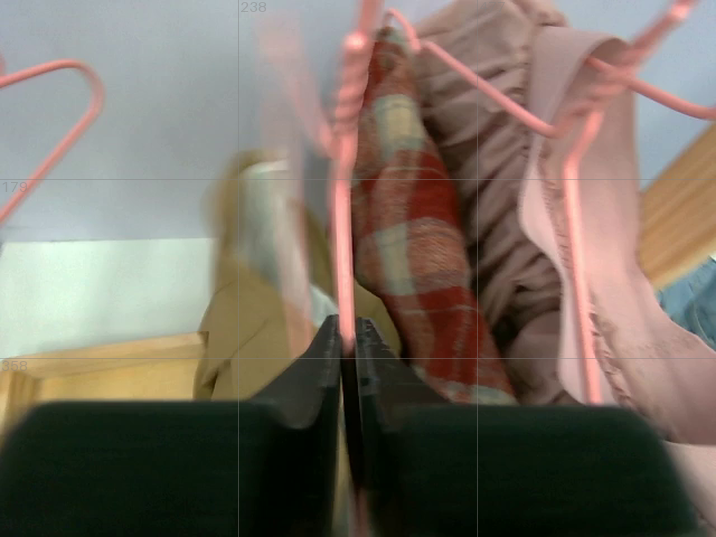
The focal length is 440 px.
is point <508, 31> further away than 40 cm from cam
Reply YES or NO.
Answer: NO.
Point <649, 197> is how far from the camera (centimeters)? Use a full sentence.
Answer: In camera coordinates, point <649, 197> has a depth of 23.8 cm.
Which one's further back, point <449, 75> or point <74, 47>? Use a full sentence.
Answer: Between point <449, 75> and point <74, 47>, the more distant from the lens is point <74, 47>.
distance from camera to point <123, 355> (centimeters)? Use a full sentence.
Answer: Point <123, 355> lies at roughly 51.4 cm from the camera.
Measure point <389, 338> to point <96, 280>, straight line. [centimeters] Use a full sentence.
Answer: The distance of point <389, 338> from point <96, 280> is about 48.9 cm.
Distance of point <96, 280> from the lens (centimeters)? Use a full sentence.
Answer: Measured from the camera, point <96, 280> is 59.6 cm away.
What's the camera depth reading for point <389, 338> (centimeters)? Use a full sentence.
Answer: The depth of point <389, 338> is 29.4 cm.
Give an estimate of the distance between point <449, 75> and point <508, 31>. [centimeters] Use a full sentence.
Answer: Measured point to point, point <449, 75> and point <508, 31> are 5.2 cm apart.
